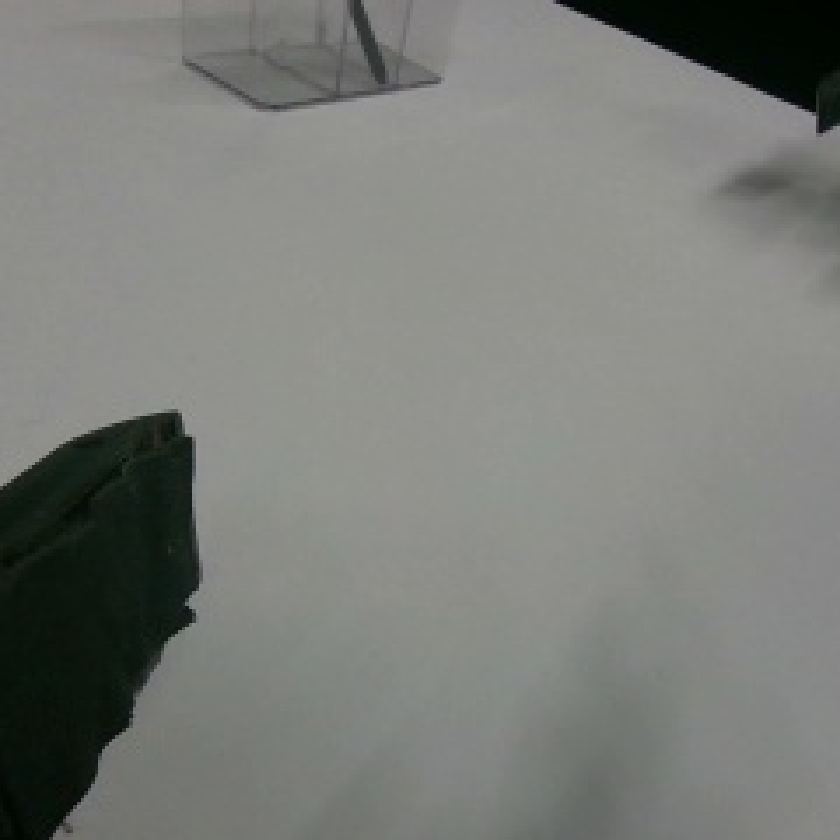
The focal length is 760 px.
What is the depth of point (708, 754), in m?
0.153
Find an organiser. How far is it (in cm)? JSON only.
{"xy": [316, 43], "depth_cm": 32.8}
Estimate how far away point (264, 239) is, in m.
0.253
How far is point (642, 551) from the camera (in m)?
0.190
